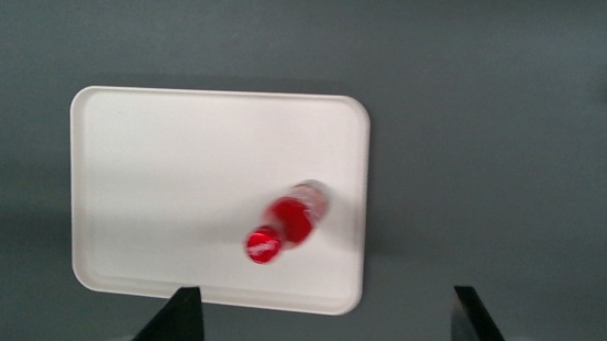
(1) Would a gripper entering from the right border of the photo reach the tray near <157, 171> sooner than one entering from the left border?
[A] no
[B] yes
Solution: [A] no
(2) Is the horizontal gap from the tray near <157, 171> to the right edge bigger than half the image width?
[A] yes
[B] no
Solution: [A] yes
